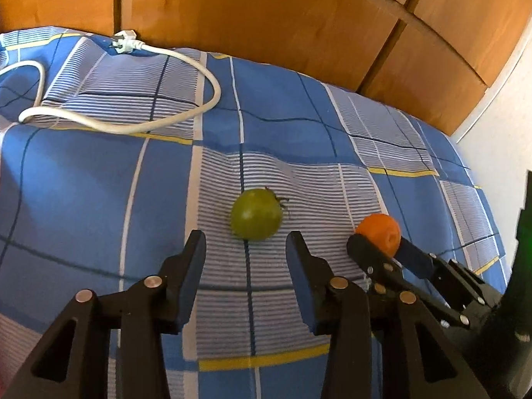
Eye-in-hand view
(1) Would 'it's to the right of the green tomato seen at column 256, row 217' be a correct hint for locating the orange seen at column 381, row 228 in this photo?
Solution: Yes.
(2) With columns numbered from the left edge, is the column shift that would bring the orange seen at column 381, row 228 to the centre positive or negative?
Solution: Negative.
